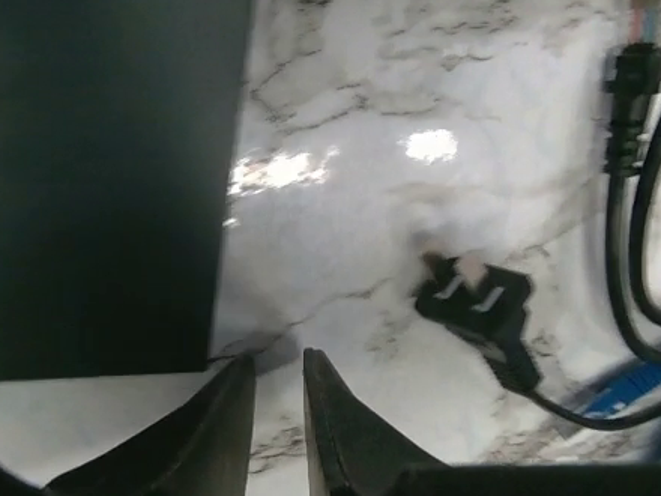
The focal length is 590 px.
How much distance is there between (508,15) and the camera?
144 mm

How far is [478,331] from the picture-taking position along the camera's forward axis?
149 mm

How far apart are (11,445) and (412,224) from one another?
0.368ft

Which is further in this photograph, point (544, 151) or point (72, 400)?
point (544, 151)

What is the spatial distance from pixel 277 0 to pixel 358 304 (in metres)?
0.077

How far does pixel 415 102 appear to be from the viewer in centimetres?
14.2

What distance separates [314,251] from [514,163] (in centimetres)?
6.0

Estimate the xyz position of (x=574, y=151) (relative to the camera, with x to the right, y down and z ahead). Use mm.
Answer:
(68, -27, 169)

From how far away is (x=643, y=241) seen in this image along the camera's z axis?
0.577ft

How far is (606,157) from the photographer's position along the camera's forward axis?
0.170 metres

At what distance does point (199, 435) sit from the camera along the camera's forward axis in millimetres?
88

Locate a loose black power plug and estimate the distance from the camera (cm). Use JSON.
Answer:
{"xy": [479, 304], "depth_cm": 14.7}

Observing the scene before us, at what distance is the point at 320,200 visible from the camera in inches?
5.56

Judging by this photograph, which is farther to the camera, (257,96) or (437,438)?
(437,438)

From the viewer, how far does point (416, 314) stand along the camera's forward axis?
0.551 feet

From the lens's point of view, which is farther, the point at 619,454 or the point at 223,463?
the point at 619,454

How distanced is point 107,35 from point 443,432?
0.156 metres

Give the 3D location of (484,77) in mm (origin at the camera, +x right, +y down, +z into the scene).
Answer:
(37, -41, 148)

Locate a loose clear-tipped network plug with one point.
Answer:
[640, 24]
